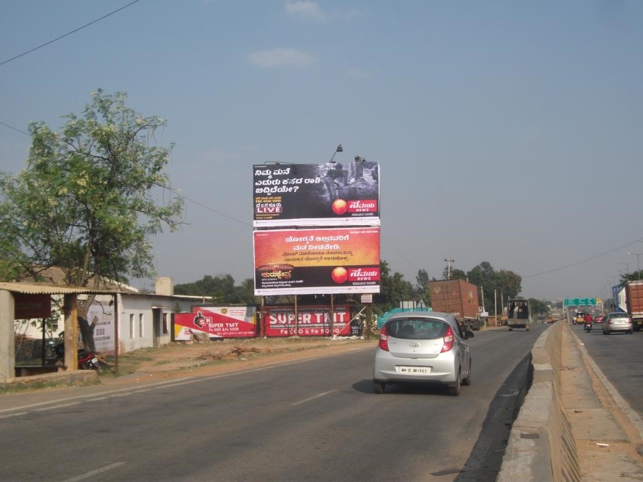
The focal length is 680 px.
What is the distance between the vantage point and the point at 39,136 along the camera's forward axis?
74.2 ft

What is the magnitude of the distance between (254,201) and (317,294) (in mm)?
7448

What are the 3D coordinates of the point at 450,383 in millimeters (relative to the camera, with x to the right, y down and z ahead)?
(2496, 2755, 13258)

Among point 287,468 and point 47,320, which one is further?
point 47,320

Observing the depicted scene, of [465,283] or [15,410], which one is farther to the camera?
[465,283]

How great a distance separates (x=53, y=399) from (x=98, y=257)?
1074cm

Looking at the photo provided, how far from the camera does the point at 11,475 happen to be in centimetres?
697

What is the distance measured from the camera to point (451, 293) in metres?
56.1

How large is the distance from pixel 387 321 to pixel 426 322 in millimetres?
801

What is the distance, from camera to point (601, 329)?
67.3 m

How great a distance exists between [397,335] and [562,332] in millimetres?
38673

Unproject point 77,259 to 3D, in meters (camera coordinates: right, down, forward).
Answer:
(-8.54, 0.64, 23.95)

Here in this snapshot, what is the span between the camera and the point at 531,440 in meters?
6.42

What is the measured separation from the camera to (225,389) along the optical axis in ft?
51.0

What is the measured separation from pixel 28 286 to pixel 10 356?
209 centimetres

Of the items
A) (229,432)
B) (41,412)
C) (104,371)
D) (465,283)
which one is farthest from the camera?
(465,283)

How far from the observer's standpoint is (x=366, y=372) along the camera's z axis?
19422 mm

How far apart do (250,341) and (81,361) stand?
25789mm

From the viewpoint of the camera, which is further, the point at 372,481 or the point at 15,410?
the point at 15,410

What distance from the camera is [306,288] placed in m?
43.2

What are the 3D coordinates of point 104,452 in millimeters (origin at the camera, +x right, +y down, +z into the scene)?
(-2573, 2510, 8109)

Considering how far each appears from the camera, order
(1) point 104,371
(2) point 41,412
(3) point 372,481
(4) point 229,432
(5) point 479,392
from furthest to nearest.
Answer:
(1) point 104,371 → (5) point 479,392 → (2) point 41,412 → (4) point 229,432 → (3) point 372,481

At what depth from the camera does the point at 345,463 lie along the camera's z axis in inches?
296
